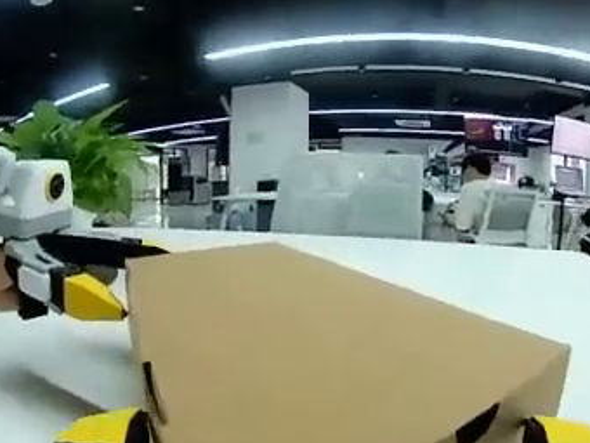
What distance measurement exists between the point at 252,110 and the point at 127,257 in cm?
527.0

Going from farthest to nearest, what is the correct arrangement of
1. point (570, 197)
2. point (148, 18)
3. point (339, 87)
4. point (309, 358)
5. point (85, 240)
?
point (339, 87) > point (148, 18) > point (570, 197) > point (85, 240) > point (309, 358)

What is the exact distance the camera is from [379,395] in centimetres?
9.9

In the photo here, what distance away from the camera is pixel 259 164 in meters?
5.308

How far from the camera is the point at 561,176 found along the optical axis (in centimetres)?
262.7

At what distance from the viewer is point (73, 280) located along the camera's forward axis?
207 mm

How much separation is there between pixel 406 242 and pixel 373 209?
0.179m

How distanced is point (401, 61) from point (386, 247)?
4364 mm

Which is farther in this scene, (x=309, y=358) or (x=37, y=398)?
(x=37, y=398)

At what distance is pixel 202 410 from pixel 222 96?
5.529m

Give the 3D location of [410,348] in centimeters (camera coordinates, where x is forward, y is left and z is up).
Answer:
(12.6, -4.3, -4.7)

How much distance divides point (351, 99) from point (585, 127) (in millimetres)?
3624

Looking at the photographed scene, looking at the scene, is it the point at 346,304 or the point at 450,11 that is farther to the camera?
the point at 450,11

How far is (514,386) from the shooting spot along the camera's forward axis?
0.091 m

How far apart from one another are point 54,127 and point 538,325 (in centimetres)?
81.8

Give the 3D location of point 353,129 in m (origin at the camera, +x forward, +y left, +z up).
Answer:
(5.501, -0.883, 1.437)

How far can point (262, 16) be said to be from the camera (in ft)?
10.357

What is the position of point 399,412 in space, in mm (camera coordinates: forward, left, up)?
(89, -29, -53)

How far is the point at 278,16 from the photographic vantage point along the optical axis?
3163mm

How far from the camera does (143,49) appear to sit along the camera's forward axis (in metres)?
3.621

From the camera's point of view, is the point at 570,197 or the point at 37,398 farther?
the point at 570,197

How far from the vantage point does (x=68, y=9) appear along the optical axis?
95.37 inches

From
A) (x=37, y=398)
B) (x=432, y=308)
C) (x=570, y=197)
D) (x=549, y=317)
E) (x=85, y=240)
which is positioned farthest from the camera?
(x=570, y=197)
